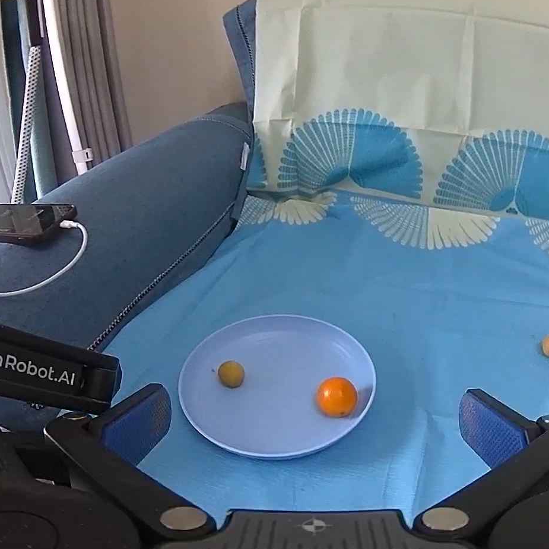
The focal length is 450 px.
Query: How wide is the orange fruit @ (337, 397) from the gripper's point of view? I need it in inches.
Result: The orange fruit @ (337, 397): about 1.5 in.
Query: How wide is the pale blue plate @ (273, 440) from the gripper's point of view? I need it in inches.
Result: The pale blue plate @ (273, 440): about 7.4 in.
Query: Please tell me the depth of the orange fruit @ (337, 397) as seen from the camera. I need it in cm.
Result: I'd say 38.7 cm.
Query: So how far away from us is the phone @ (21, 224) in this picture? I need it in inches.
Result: Its depth is about 15.9 in.
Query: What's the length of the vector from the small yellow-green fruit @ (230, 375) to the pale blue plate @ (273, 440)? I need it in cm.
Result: It's about 8.4 cm.
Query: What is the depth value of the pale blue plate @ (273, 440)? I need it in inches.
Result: Around 14.8 in.
